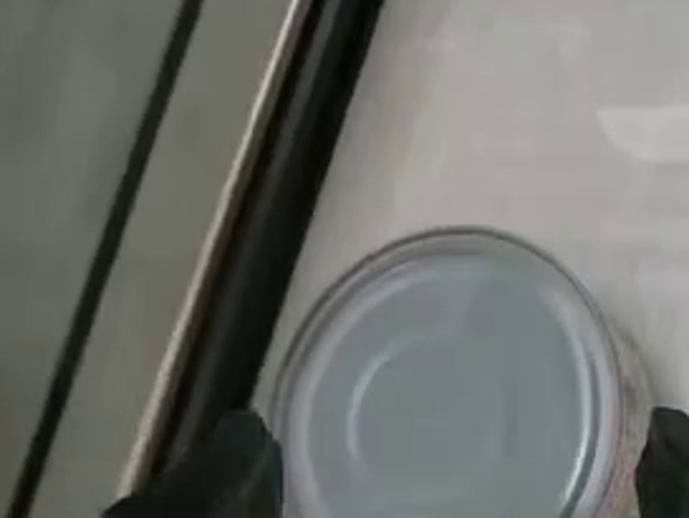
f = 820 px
Which is closer: the single grey-topped tin located at <450, 420>, the spot at pixel <599, 213>?
The closer one is the single grey-topped tin located at <450, 420>.
With the spot at pixel <485, 24> as zero, what's the depth of the spot at pixel <147, 322>?
The spot at pixel <147, 322> is 123.9 cm farther back.
Checking: how far is the single grey-topped tin located at <450, 420> from the spot at pixel <422, 175>?
It comes to 9.3 cm.
The spot at pixel <220, 104> — depth?
159.3 cm.
what is the distance from camera to the spot at pixel <422, 175> minus the distance to the spot at pixel <543, 317>
It's 7.6 cm farther away.
